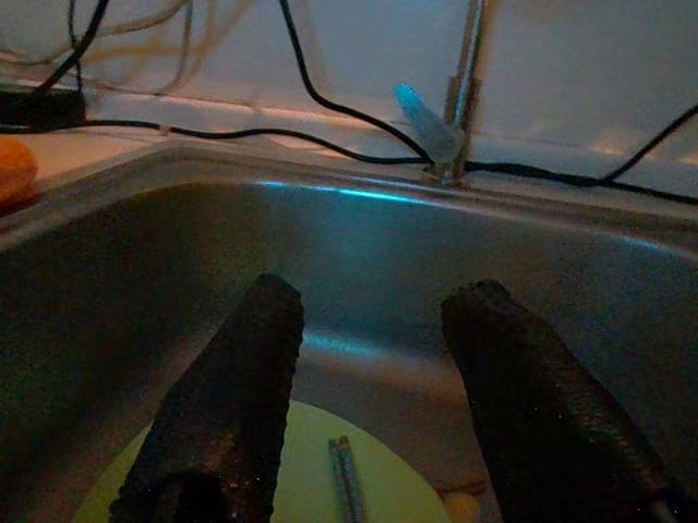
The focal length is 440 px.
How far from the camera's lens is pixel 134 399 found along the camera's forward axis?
0.326 m

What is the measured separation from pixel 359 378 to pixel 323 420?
0.057 metres

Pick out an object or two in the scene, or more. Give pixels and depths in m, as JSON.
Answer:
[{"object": "round pale green plate", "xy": [382, 479], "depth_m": 0.302}, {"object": "chopsticks", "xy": [346, 479], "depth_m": 0.299}]

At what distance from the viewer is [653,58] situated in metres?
0.363

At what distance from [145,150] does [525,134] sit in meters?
0.359

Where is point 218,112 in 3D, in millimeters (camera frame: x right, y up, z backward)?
(-134, 151, -455)

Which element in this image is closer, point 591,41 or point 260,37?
point 591,41

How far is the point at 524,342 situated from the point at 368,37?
0.385 meters

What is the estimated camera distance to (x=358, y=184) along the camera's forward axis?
1.211 ft

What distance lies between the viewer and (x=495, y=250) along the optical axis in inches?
13.71

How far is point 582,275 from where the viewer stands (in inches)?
13.16

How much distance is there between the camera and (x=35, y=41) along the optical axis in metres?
0.456

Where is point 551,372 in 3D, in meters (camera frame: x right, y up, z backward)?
(0.032, -0.018, -0.067)

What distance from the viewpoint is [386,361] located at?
395 mm

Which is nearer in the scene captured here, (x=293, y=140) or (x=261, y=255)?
(x=261, y=255)

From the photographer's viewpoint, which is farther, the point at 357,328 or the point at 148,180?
the point at 357,328

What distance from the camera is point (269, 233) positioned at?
0.380 meters
